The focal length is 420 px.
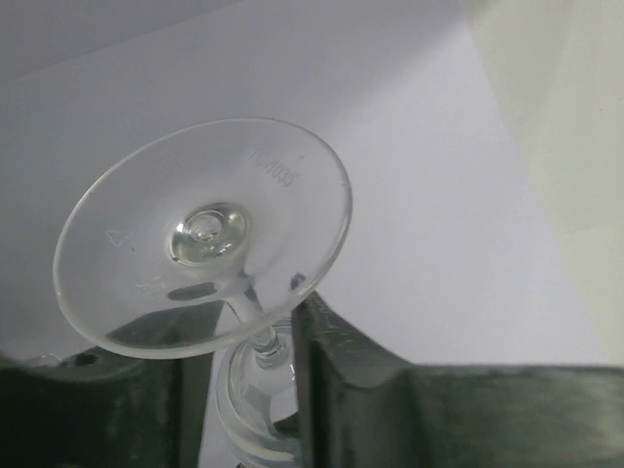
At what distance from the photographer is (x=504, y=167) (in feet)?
2.235

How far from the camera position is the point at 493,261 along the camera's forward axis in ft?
2.169

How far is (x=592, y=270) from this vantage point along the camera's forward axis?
0.725 meters

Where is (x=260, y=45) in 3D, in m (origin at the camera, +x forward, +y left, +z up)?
(0.681, 0.084, 0.308)

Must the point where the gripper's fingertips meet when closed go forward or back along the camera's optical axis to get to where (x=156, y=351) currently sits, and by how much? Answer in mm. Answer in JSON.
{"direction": "back", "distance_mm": 65}

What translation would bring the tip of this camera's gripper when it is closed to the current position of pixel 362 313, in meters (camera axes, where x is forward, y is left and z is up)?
(0.493, -0.094, -0.101)

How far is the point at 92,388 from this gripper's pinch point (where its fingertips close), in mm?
98

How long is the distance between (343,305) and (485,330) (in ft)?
0.692

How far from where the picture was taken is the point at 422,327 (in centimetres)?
64.1

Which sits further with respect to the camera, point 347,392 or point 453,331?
point 453,331

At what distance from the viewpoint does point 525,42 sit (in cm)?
76.9

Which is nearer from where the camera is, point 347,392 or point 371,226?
point 347,392

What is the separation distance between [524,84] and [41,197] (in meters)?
0.837

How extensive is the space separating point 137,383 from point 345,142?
0.631 m

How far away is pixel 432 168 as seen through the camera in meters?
0.673

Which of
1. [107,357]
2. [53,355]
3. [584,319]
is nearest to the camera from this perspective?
[107,357]

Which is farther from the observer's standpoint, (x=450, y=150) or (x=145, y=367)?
(x=450, y=150)

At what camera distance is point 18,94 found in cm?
66.3

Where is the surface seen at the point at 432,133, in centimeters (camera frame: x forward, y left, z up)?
(67.9, -18.6, 15.8)

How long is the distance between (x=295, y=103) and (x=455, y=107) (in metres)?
0.252

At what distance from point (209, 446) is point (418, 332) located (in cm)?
35.1

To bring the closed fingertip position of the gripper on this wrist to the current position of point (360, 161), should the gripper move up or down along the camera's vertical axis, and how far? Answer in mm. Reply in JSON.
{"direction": "up", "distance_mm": 131}

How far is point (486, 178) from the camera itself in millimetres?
677

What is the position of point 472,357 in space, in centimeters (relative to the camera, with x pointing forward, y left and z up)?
(64.1, -23.4, -18.2)

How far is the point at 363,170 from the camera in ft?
2.184

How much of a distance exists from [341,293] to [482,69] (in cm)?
42.1

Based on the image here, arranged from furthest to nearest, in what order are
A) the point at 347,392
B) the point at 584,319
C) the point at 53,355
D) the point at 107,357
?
the point at 584,319, the point at 53,355, the point at 107,357, the point at 347,392
